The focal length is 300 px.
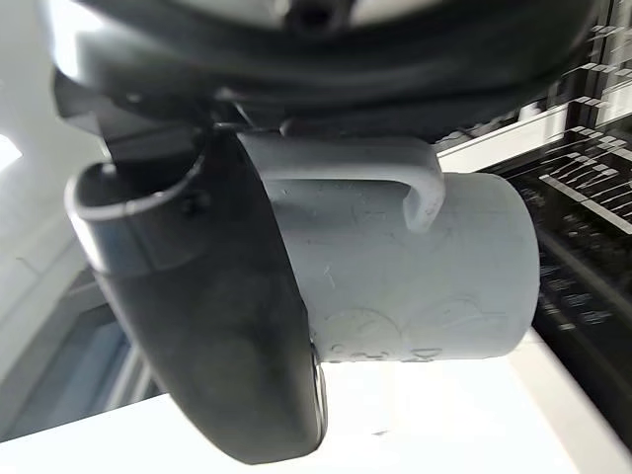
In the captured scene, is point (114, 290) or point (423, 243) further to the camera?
point (423, 243)

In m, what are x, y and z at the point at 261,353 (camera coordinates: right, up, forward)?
(-0.013, -0.024, 0.065)

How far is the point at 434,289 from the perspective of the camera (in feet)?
0.283

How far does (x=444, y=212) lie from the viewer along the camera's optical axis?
0.088m

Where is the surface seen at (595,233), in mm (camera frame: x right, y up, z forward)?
(366, 12, 394)

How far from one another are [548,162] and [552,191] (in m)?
0.080

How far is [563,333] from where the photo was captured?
0.317 m

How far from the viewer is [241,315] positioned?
0.061 m

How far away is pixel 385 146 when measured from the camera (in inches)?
2.67

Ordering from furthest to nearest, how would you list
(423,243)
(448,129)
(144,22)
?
1. (423,243)
2. (448,129)
3. (144,22)

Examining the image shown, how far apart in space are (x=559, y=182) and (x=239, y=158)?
0.590 meters

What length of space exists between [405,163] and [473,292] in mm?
47

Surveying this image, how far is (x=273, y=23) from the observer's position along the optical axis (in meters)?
0.039

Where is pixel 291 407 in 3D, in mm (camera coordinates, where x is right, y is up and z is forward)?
(-7, -41, 74)

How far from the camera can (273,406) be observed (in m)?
0.072

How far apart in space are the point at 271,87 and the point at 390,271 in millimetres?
55

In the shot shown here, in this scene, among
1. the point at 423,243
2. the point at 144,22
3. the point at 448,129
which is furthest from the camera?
the point at 423,243

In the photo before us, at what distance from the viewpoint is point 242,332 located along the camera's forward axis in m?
0.062

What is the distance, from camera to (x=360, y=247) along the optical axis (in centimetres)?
8.0

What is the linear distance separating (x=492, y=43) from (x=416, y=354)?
7.7cm

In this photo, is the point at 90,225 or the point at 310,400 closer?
the point at 90,225

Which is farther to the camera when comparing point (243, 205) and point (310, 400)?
point (310, 400)

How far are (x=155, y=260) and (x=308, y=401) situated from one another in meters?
0.052
